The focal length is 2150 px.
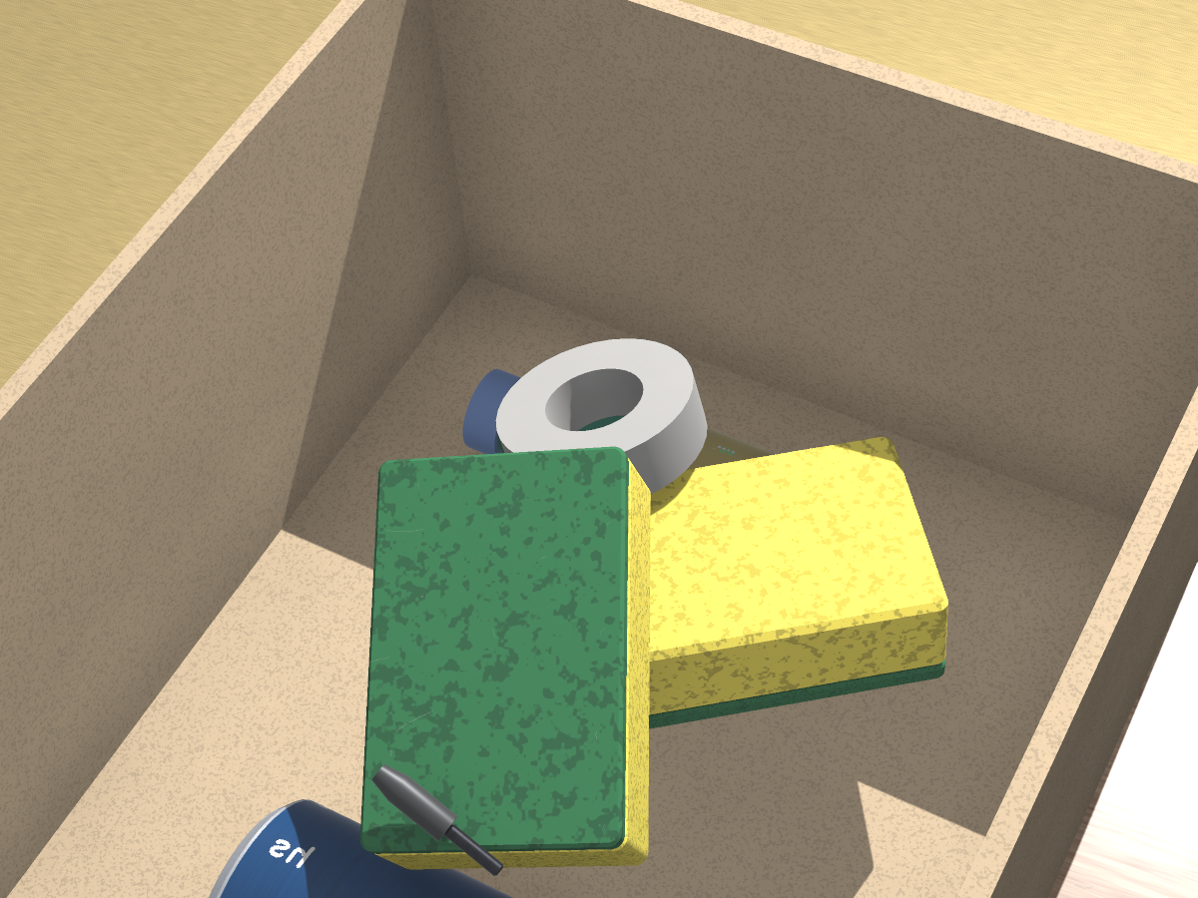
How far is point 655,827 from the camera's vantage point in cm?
68.9

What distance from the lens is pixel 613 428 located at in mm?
660

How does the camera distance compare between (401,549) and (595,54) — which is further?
(595,54)

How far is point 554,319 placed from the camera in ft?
2.691

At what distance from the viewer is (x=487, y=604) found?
1.964 ft

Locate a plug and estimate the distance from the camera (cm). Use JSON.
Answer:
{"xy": [430, 814], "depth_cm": 57.3}

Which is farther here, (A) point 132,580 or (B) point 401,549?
(A) point 132,580

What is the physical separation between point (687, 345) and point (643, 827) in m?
0.250

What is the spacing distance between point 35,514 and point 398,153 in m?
0.197

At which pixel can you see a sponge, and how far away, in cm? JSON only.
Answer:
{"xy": [512, 658], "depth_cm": 59.2}

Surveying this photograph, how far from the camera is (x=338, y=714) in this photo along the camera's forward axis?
28.34 inches

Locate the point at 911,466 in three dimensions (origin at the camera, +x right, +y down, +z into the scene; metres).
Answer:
(0.112, 0.006, 0.770)

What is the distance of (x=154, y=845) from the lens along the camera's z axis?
0.694 metres

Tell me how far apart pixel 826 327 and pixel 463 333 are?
0.481 feet

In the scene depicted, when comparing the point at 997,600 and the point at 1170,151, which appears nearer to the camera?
the point at 997,600

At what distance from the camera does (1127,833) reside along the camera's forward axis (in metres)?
0.683

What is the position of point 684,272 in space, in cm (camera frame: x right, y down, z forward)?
(3.1, -6.3, 76.9)

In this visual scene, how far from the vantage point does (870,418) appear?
0.780m

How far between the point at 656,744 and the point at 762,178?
190 mm
